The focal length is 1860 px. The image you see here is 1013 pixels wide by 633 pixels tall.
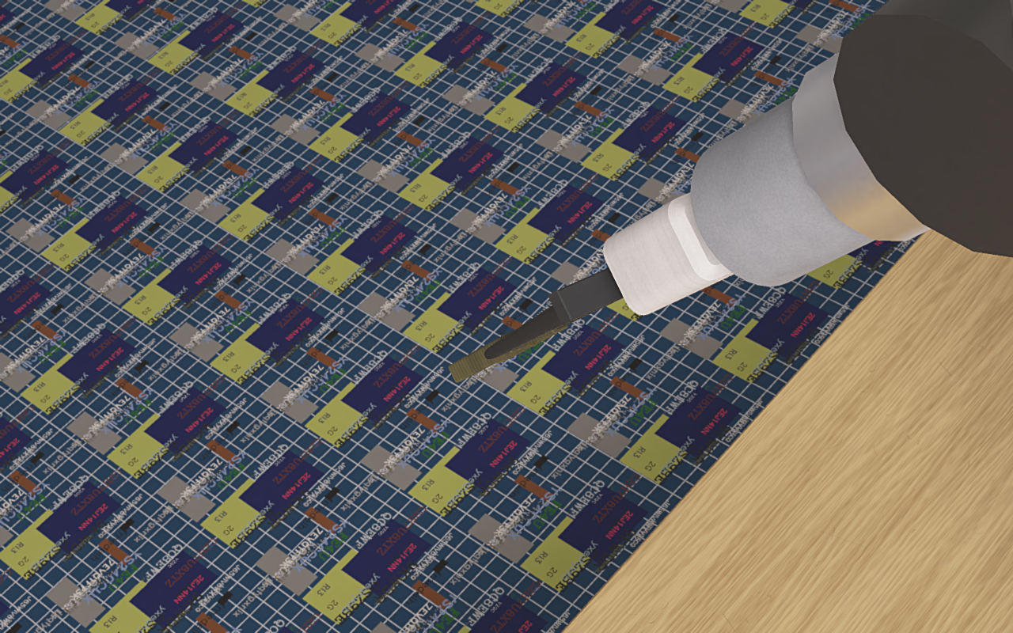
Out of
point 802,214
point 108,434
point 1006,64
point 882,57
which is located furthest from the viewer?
point 108,434

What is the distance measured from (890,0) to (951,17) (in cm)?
2.5

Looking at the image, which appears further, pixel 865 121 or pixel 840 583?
pixel 840 583

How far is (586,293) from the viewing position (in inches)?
24.00

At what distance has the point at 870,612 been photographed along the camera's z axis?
1012 mm

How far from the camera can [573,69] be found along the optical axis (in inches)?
91.33

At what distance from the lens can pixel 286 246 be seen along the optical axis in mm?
2198

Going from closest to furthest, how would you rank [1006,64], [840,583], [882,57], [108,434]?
1. [1006,64]
2. [882,57]
3. [840,583]
4. [108,434]

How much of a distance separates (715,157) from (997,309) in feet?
1.988

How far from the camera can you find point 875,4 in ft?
7.562

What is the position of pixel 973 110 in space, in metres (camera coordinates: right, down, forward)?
(0.118, -0.052, 0.468)

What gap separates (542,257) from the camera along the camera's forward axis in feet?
6.942

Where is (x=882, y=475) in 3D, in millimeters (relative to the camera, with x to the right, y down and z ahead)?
(216, 92, 1069)

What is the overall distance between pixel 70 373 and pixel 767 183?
5.489ft

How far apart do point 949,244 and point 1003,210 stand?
70.9 centimetres

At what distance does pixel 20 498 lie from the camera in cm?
201.1

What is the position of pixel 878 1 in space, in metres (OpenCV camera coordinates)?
(0.462, -0.392, 2.308)

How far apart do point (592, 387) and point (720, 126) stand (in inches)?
16.21

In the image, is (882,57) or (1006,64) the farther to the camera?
(882,57)

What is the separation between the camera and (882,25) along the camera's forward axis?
473 mm

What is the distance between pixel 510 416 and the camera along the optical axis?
77.60 inches

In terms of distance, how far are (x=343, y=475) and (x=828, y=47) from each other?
2.669 feet

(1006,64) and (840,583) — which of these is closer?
(1006,64)
